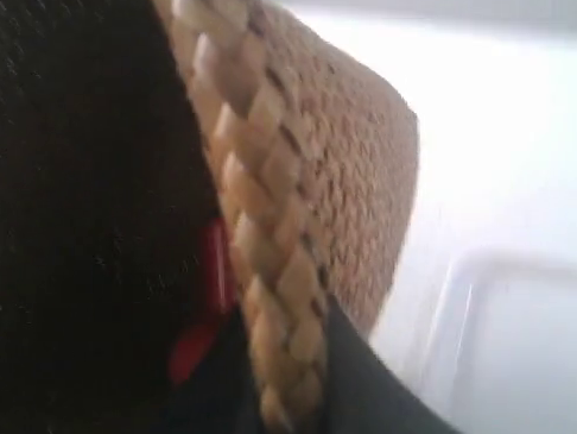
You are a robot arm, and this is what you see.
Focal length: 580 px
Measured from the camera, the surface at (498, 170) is 20.4 in away.
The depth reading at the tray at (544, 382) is 14.7 in.
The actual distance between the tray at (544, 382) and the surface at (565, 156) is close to 8.9 in.
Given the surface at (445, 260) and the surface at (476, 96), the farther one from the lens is the surface at (476, 96).
